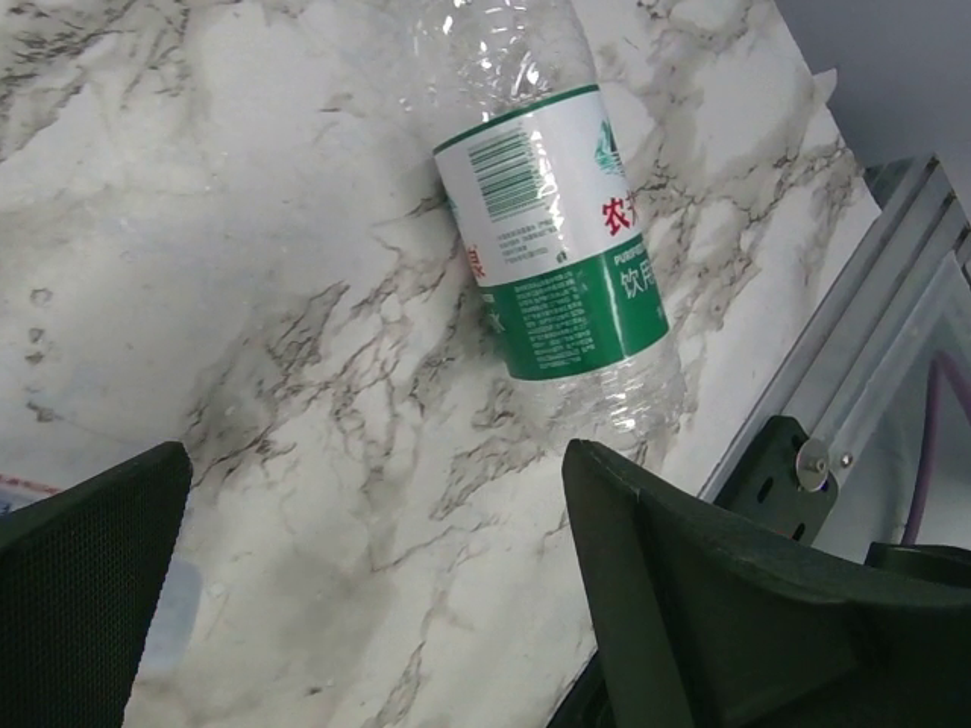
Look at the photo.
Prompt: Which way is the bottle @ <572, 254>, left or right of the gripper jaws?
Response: right

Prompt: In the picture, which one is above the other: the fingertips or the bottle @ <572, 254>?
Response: the bottle @ <572, 254>

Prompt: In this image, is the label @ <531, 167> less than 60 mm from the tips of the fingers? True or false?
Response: false

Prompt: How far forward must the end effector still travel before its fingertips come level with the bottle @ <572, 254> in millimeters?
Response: 91

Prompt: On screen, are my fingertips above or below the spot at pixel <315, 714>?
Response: above

